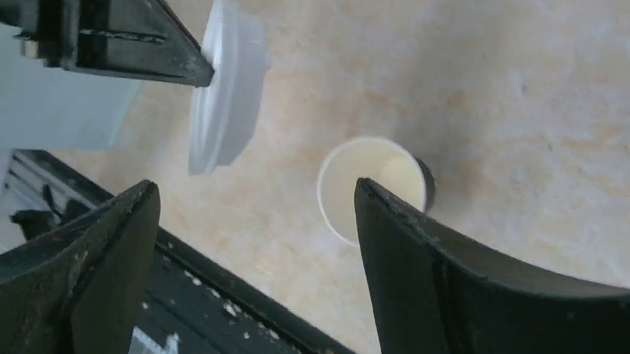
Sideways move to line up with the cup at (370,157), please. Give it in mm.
89 to the right
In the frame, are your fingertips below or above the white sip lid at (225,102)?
Below
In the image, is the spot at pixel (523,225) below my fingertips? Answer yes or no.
Yes
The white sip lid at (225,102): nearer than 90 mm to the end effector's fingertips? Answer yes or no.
Yes
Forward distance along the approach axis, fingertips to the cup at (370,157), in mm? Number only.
134
